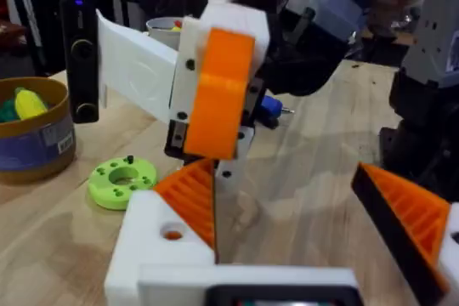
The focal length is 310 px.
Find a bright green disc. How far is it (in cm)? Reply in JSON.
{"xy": [122, 175], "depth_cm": 42.0}
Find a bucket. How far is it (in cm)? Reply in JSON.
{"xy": [24, 149], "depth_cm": 37.6}
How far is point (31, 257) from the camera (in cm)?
32.3
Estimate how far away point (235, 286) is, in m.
0.100
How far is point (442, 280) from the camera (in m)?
0.130
